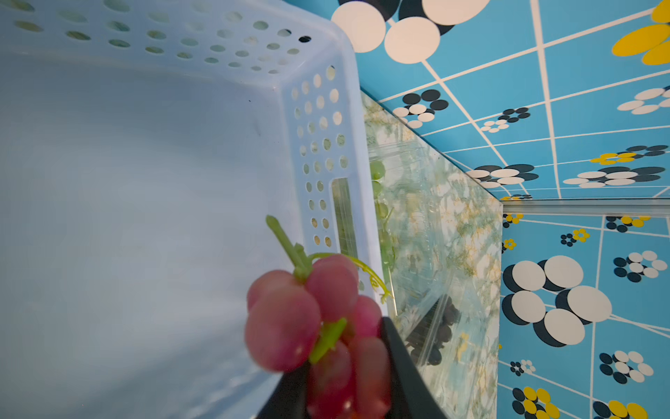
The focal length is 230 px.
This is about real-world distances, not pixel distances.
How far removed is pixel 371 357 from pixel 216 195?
0.497 ft

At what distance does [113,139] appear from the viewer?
0.137 m

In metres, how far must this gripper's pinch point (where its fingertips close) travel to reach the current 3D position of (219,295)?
0.123

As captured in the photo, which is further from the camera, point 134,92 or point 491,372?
point 491,372

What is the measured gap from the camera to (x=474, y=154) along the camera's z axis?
480 millimetres

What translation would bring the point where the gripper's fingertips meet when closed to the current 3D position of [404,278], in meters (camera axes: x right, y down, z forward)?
(0.086, 0.062, 0.251)

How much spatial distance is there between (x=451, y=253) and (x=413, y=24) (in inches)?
14.73

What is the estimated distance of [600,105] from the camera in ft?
0.980

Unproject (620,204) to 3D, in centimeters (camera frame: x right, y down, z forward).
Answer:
(68.7, 1.8, 58.6)

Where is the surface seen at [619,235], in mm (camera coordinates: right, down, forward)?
(692, 93, 594)

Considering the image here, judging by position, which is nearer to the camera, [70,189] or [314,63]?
[70,189]

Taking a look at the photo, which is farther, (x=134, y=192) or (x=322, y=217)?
(x=322, y=217)

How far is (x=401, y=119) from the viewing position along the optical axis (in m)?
0.387

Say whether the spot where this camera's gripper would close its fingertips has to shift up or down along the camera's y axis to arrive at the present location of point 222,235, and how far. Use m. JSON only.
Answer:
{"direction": "up", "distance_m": 0.023}

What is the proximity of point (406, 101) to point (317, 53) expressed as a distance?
212mm

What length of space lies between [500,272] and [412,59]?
0.662m

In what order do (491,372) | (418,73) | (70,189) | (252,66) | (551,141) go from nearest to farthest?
1. (70,189)
2. (252,66)
3. (418,73)
4. (551,141)
5. (491,372)

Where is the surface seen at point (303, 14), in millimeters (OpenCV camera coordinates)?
(-25, -99, 136)

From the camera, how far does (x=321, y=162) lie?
187mm

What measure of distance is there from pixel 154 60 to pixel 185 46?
2.8cm

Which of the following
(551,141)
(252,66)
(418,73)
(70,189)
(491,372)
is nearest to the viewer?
(70,189)

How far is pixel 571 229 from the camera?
659 mm

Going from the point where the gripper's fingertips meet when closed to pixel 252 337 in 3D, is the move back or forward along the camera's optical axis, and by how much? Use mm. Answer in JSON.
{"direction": "back", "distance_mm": 30}

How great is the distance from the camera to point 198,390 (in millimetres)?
164

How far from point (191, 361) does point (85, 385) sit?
0.049 metres

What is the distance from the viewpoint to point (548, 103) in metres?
0.309

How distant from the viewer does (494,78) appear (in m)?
0.281
